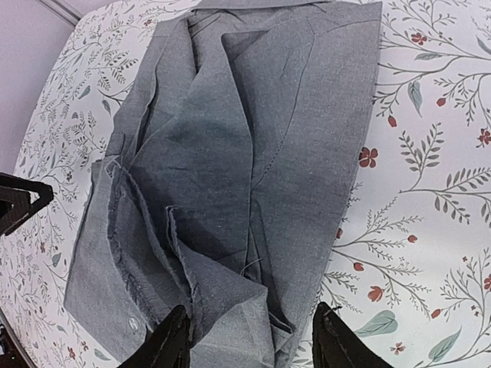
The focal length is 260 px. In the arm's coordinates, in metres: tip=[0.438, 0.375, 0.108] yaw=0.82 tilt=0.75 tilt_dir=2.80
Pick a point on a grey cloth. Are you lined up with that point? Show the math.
Grey cloth: pixel (242, 118)
Where the gripper would land if lowered straight down: (292, 285)
Offset right in the image ≈ -0.028 m
Offset up in the image ≈ 0.123 m
Image right, in the arm's axes = (cos(yaw), sin(yaw)) = (cos(0.82), sin(0.82)) = (0.682, 0.731)
Image up, in the arm's axes = (-sin(yaw), cos(yaw)) = (-0.731, 0.682)
Move = offset right × image right + offset up × image up = -0.028 × (0.682, 0.731) + 0.123 × (-0.731, 0.682) = (-0.109, 0.063) m
Target = tip + move = (0.438, 0.375) + (-0.109, 0.063) = (0.329, 0.438) m
Length of the move = √((-0.109)² + 0.063²) = 0.126 m
Lined up (within 0.02 m)? 0.126 ≥ 0.02, so no
